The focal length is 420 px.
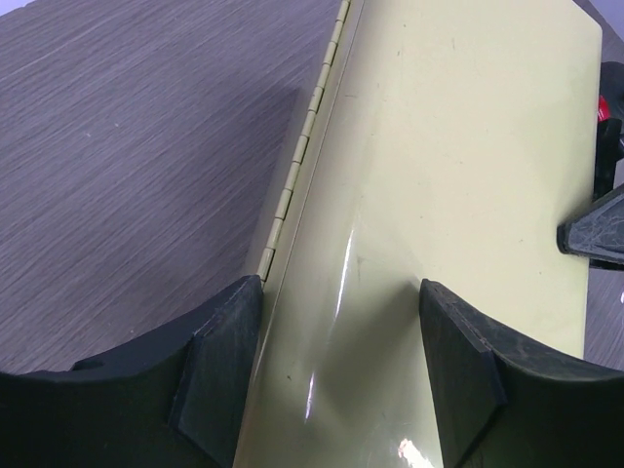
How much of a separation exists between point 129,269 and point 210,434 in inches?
9.48

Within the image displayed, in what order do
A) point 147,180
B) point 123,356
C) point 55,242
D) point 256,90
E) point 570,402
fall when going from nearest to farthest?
1. point 570,402
2. point 123,356
3. point 55,242
4. point 147,180
5. point 256,90

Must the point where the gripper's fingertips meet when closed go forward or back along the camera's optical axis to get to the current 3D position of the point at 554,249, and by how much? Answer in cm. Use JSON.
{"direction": "forward", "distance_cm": 3.7}

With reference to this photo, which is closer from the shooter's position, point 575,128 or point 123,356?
point 123,356

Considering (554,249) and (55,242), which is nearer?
(554,249)

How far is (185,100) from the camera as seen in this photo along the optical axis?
0.349 m

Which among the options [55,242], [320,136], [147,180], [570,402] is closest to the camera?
[570,402]

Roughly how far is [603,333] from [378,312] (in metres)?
0.383

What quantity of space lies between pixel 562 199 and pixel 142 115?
0.982 feet

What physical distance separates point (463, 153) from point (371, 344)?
0.089 m

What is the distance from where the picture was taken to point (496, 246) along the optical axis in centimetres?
17.1

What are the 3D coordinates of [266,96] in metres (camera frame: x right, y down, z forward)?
(-0.038, -0.119, 0.368)

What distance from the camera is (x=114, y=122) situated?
0.331 metres

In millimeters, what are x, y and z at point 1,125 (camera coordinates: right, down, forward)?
(-217, -76, 311)

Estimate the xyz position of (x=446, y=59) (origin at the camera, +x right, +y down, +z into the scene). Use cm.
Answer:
(5.8, -7.5, 17.8)

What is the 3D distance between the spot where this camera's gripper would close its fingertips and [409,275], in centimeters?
2.8

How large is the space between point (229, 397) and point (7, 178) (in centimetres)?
28.0

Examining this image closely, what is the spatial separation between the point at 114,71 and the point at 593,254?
0.350 metres

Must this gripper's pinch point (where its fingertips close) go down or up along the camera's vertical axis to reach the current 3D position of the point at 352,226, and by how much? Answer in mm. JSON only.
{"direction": "up", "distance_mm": 21}

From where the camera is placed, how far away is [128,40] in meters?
0.348

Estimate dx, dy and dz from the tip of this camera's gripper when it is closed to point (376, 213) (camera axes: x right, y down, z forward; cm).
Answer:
(1.5, -2.6, 0.4)

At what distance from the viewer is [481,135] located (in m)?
0.179

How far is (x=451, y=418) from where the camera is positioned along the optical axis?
100mm

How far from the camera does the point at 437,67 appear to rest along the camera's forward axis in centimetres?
17.5

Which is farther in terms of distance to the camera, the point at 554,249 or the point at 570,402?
the point at 554,249

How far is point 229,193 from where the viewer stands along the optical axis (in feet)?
1.118

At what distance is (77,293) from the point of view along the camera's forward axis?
0.980 ft
